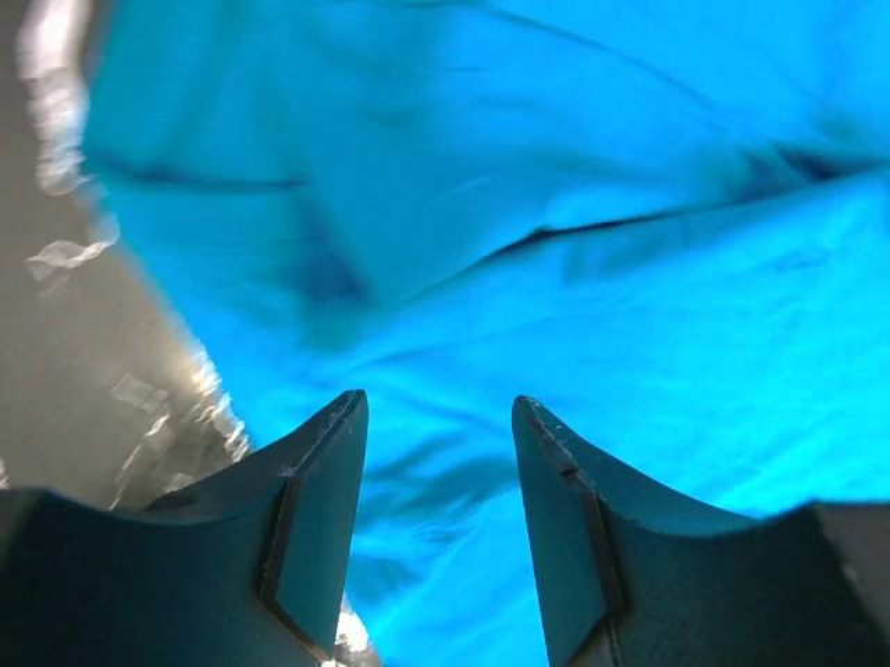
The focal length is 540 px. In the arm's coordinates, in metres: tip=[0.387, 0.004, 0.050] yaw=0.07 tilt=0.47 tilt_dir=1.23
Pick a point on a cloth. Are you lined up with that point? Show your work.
Cloth: at (609, 211)
Spot straight below the gripper: (420, 353)
Offset right in the picture ≈ 0.053 m
Offset up in the picture ≈ 0.048 m
Picture right, in the arm's axes = (cos(yaw), sin(yaw)) = (cos(0.07), sin(0.07)) = (0.998, 0.070)
Picture up, in the arm's axes = (-sin(yaw), cos(yaw)) = (-0.070, 0.998)
Move = offset right * picture right + offset up * picture up = 0.053 * (0.998, 0.070) + 0.048 * (-0.070, 0.998) = (0.050, 0.052) m
New position = tip + move = (0.387, 0.004) + (0.050, 0.052) = (0.437, 0.056) m
Distance to move = sqrt(0.050^2 + 0.052^2) = 0.072 m
Lined up (within 0.02 m)? 0.072 >= 0.02, so no
